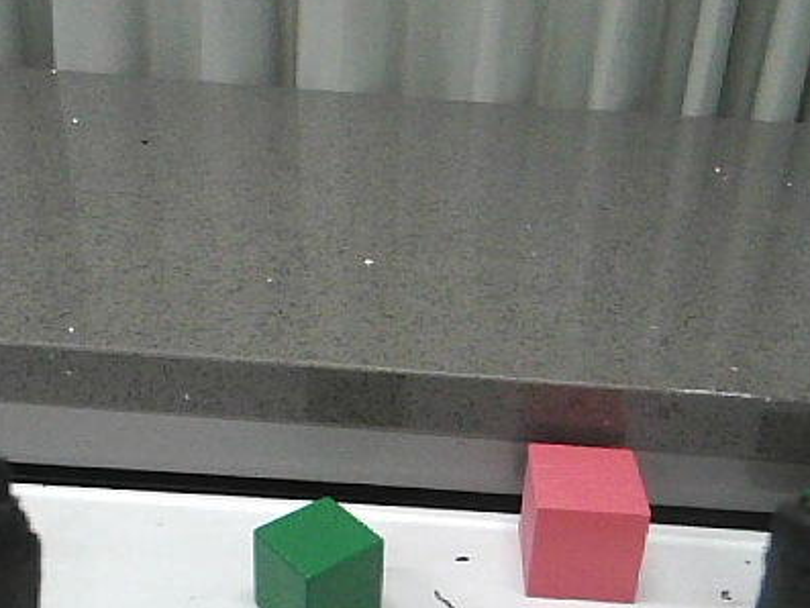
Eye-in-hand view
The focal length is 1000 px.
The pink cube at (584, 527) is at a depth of 0.521 metres.
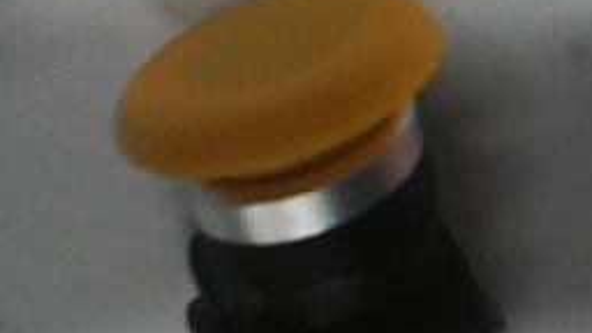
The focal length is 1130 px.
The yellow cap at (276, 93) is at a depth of 0.128 metres.
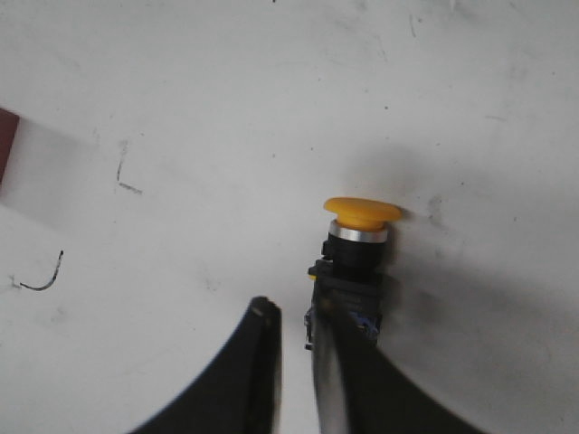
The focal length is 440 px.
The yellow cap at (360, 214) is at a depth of 0.207 metres.
